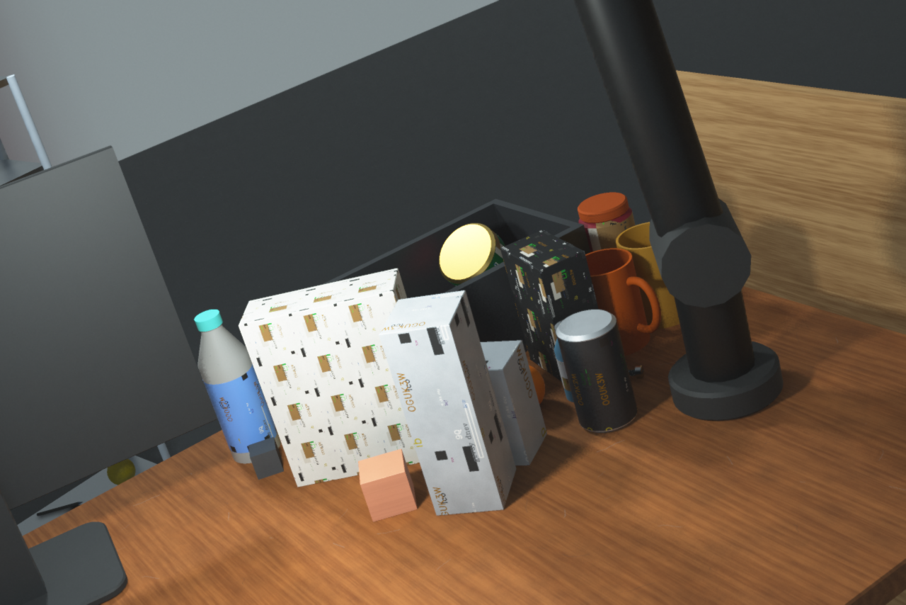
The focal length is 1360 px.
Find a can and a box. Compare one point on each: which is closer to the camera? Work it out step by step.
Can: pixel (469, 253), depth ≈ 172.1 cm
Box: pixel (449, 402), depth ≈ 135.4 cm
Compare the depths: 135.4 < 172.1
Answer: box
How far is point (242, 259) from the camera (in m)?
4.493
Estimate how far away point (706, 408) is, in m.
1.440
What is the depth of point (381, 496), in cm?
143.4
